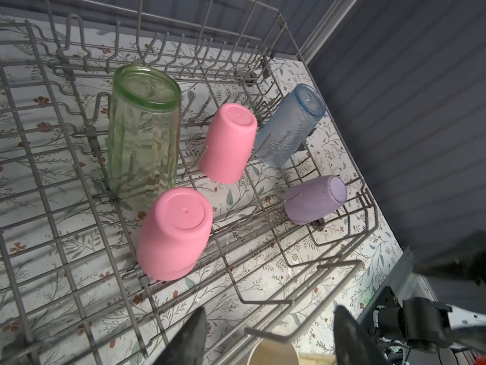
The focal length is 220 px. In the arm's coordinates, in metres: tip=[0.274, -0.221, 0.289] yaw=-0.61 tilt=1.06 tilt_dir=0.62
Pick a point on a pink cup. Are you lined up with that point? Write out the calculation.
Pink cup: at (175, 229)
Where the gripper would land, going straight down: (164, 322)
Offset right in the image ≈ -0.028 m (as if seen from straight overhead; perspective puts the point's pixel right of the landing spot)
Offset up in the image ≈ 0.073 m
Image right, in the arm's axes = (cos(yaw), sin(yaw)) = (cos(-0.61), sin(-0.61)) = (0.820, -0.573)
Image up, in the arm's axes = (-sin(yaw), cos(yaw)) = (0.573, 0.820)
Move = offset right × image right + offset up × image up = -0.028 × (0.820, -0.573) + 0.073 × (0.573, 0.820) = (0.019, 0.076) m
Goal = tip + move = (0.274, -0.221) + (0.019, 0.076) = (0.293, -0.145) m
Length of the move = √(0.019² + 0.076²) = 0.078 m
Lined up (within 0.02 m)? 0.078 ≥ 0.02, so no
